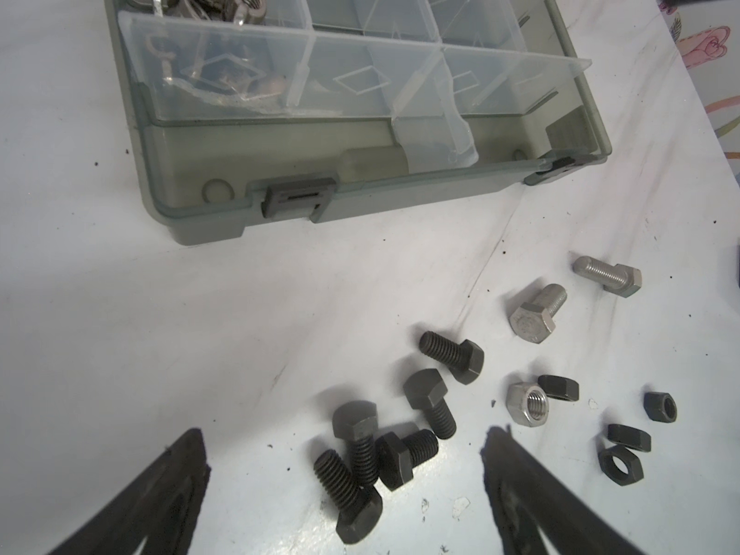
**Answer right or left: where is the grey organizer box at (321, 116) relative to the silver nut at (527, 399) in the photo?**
left

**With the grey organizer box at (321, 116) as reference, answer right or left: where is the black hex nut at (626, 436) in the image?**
right

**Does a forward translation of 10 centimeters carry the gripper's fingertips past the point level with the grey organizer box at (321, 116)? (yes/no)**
no

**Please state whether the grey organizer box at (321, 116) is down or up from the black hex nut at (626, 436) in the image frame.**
up

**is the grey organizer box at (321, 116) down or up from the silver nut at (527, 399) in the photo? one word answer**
up

